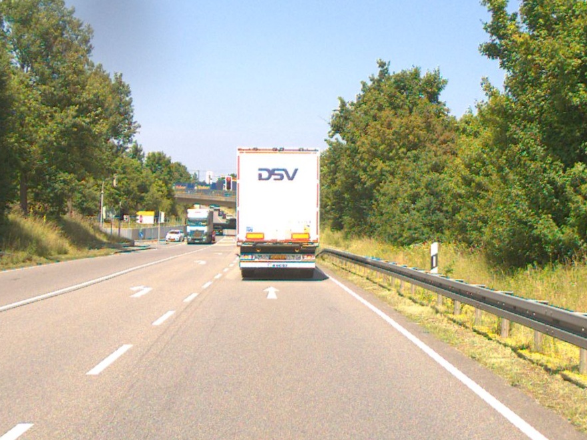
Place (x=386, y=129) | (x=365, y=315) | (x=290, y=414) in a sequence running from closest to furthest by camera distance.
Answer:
1. (x=290, y=414)
2. (x=365, y=315)
3. (x=386, y=129)

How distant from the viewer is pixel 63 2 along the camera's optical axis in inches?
2797

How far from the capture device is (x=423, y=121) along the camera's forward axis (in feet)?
229

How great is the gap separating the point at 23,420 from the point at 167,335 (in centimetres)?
705

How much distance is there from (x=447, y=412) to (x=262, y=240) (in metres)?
23.8

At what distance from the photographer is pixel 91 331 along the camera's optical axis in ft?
52.6

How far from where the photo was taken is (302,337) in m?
15.4

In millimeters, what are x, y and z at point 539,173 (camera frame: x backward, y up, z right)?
(-26229, 1069, 5992)

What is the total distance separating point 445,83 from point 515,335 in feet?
209

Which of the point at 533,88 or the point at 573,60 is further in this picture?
the point at 533,88

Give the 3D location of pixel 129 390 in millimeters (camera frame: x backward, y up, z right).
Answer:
(-10348, -1556, -1570)

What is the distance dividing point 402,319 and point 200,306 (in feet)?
15.6

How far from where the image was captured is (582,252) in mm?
25662

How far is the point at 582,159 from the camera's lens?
27815 millimetres

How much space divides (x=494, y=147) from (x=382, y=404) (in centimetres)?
2575

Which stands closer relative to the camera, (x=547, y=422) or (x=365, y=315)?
(x=547, y=422)

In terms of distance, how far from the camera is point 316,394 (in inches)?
398

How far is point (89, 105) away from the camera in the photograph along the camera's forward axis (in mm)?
70213

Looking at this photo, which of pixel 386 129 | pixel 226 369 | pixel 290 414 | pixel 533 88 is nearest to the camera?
pixel 290 414

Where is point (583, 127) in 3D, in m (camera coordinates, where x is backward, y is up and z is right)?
(-26.02, 2.11, 7.03)

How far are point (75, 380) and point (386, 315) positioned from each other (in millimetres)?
9309

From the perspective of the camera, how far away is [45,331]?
1592 centimetres

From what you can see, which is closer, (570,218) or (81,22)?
(570,218)
